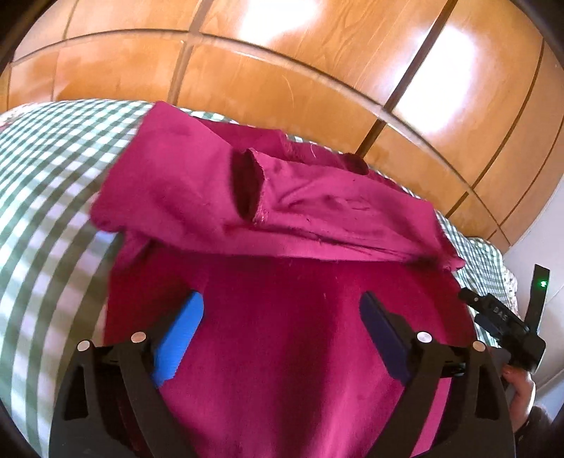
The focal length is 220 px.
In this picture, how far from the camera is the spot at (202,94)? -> I'd say 320 mm.
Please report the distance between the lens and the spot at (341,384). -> Looks like 101 mm.
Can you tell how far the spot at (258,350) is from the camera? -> The camera is 106 mm from the spot at (258,350).
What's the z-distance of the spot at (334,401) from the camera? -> The spot at (334,401) sits about 93 mm away.
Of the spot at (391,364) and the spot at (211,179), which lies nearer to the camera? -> The spot at (391,364), by the look of it.
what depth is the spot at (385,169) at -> I'd say 438 mm.
